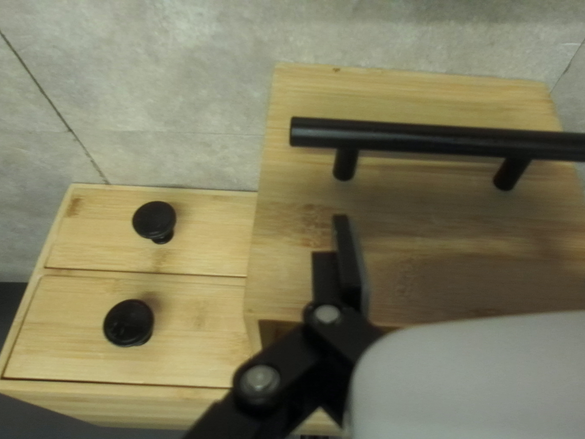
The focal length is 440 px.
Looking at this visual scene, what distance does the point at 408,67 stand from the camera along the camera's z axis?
0.244m

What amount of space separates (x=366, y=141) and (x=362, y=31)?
0.078 m

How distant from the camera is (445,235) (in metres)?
0.192

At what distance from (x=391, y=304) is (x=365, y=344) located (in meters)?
0.092

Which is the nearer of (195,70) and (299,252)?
(299,252)

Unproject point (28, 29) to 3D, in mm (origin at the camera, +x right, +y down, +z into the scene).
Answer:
(-139, -100, 241)

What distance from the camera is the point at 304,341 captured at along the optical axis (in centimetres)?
10.6

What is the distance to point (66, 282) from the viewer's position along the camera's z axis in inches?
12.71

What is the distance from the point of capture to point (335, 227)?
138 millimetres

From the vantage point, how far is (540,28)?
215 mm

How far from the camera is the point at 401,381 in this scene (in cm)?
7.2

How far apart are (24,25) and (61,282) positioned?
0.171 m

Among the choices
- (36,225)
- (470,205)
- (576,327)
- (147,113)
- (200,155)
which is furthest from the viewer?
(36,225)

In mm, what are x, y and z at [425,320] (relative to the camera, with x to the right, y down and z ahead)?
(53, 41, 173)

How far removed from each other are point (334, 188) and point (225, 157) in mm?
143

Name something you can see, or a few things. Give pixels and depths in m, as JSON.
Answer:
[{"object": "black bar handle", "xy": [451, 139], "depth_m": 0.181}]

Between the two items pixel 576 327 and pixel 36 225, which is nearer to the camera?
pixel 576 327

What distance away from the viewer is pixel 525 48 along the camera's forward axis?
226 millimetres
